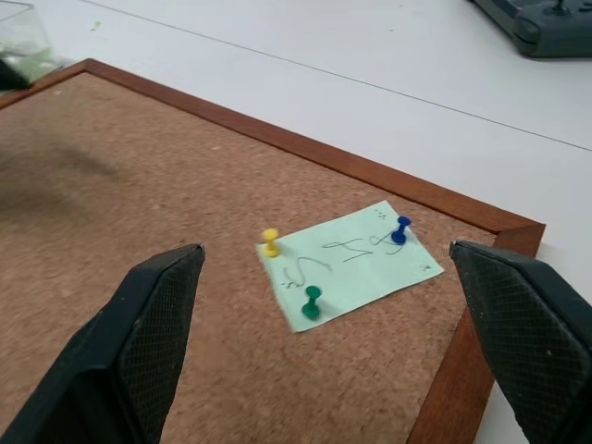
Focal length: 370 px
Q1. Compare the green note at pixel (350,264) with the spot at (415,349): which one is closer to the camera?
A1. spot at (415,349)

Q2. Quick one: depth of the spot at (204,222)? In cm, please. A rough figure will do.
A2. 19

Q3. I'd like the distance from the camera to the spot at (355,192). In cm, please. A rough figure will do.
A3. 20

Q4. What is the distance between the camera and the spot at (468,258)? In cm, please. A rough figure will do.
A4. 9

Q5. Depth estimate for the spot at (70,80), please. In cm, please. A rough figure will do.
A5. 31

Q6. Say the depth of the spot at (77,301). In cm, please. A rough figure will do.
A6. 16

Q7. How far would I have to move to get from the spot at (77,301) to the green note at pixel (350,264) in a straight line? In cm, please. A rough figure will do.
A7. 12

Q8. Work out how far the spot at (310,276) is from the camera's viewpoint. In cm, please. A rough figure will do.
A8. 16

